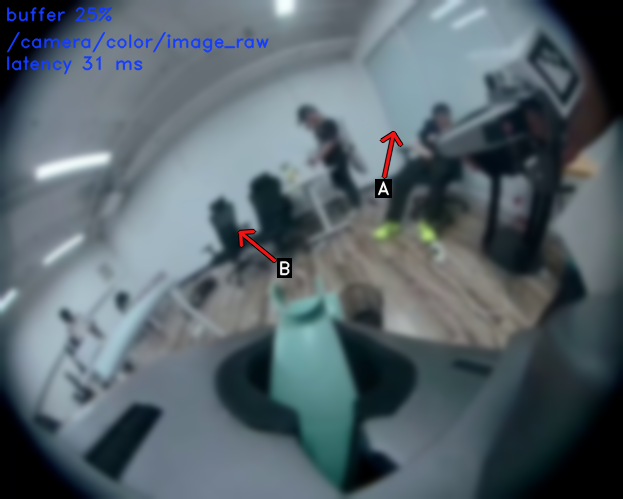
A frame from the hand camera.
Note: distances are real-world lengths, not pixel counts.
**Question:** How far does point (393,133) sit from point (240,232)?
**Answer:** I'd say 3.28 m.

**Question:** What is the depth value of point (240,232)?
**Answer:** 1.99 m or so.

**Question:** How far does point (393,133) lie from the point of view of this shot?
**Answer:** Depth: 2.17 m.

